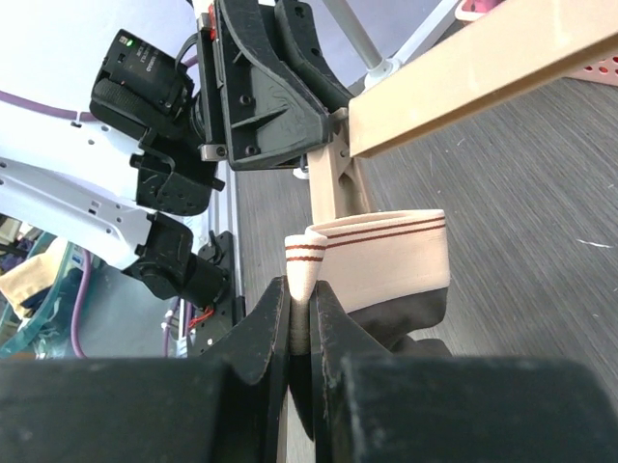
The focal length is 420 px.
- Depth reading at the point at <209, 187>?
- ~36.6 centimetres
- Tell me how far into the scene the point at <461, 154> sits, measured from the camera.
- ~46.7 centimetres
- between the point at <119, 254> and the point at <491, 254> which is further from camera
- The point at <119, 254>
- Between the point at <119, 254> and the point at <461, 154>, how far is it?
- ~39.8 centimetres
